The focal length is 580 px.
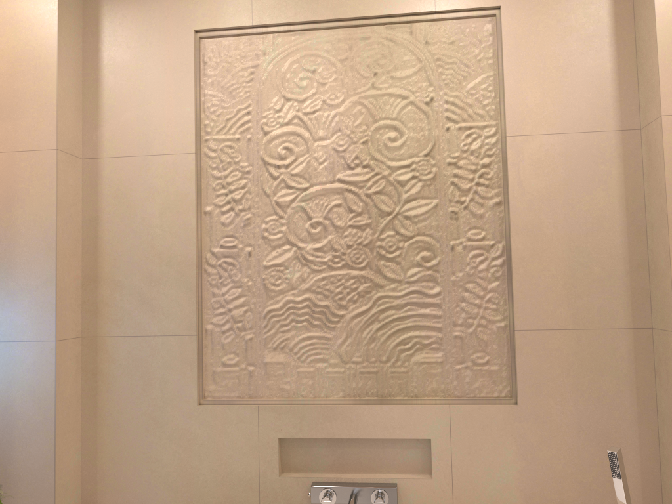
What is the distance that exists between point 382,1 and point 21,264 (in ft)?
4.97

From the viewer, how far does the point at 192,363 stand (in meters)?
2.01

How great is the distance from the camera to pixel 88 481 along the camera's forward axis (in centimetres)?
203

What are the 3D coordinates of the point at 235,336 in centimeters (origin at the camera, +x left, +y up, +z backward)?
(35, -30, -202)

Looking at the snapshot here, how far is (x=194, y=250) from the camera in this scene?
2033mm

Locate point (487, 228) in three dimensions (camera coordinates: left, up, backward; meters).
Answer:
(-0.51, 0.08, -1.95)

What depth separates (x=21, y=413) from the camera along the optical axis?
1.91 meters

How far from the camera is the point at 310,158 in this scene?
203 centimetres

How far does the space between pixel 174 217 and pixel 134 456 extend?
33.0 inches

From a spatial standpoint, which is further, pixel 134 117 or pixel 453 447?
pixel 134 117

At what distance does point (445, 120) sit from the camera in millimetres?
1984

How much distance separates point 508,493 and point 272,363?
2.87 feet

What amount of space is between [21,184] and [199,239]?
616 millimetres

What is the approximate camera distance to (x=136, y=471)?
2.01m

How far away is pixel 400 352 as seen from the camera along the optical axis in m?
1.95

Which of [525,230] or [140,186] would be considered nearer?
[525,230]

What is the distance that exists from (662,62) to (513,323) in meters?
0.91

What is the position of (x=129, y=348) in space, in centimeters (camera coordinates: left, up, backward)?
(72, -34, -204)

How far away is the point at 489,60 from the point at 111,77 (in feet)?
4.40

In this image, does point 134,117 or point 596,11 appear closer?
point 596,11

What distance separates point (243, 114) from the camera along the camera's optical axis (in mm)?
2068
